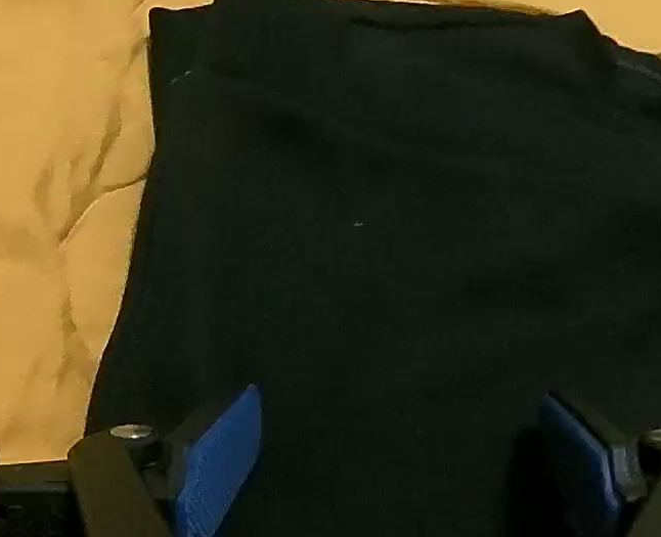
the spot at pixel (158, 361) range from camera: 7.2in
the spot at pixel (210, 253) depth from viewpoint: 8.3in
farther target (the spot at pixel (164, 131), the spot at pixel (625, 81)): the spot at pixel (625, 81)
